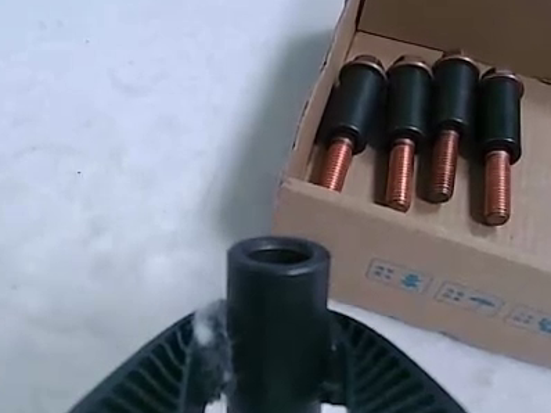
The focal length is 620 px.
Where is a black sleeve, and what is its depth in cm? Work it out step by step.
Position in the image: (276, 338)
Endpoints: (230, 342), (331, 342)
Size in pixels = 331 - 230 = 101 px
Real size ~ 2.0 cm
Depth = focal length * real size / size in pixels = 620 * 2.0 / 101 = 12.3 cm
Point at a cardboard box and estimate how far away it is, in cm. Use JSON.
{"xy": [503, 297], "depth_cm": 17.7}
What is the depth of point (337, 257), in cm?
18.5
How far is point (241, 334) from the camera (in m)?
0.118
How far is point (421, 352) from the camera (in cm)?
19.9
